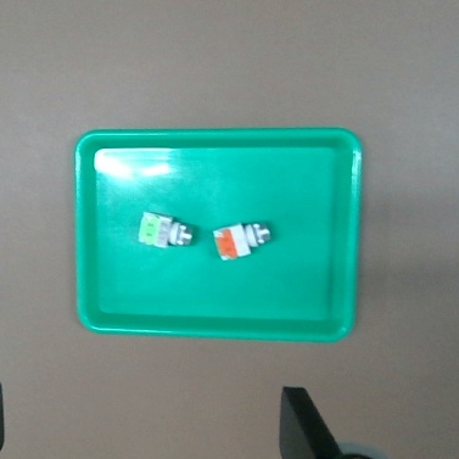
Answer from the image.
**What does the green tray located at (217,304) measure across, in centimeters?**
34.1 cm

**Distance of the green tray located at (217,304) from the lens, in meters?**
0.603 m

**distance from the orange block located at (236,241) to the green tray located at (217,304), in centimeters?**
9.4 cm

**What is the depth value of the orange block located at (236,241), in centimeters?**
56.0 cm

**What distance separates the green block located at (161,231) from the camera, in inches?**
22.5 in

